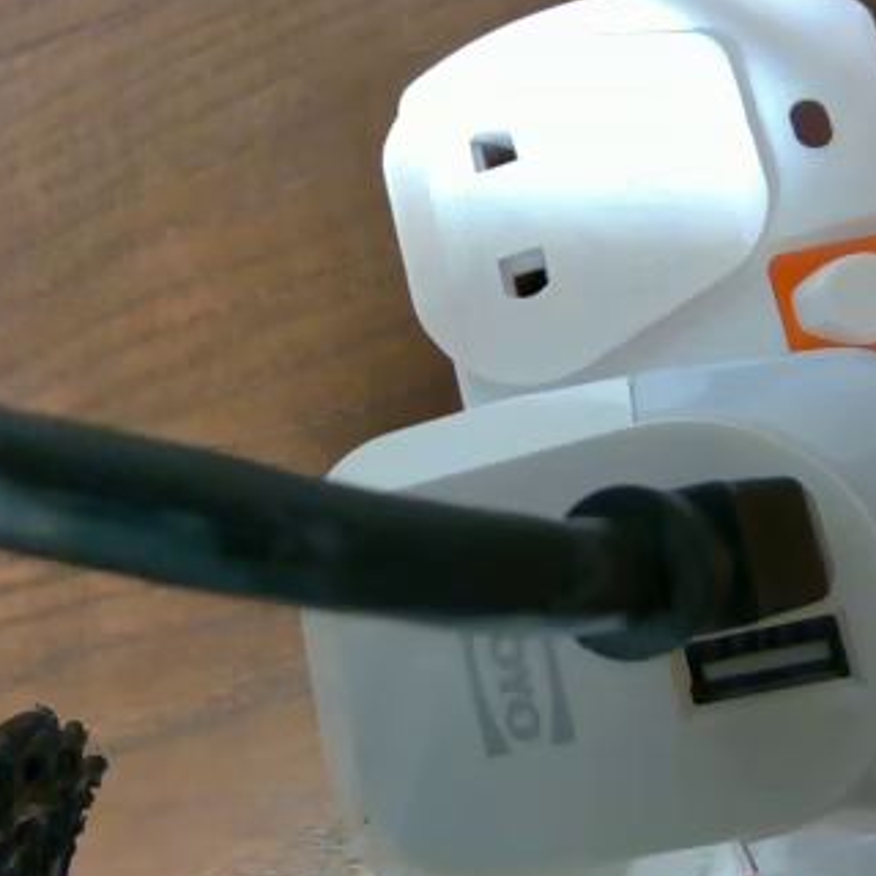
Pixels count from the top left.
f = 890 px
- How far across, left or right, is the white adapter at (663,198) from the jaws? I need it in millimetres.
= right by 22
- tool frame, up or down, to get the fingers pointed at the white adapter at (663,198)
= up
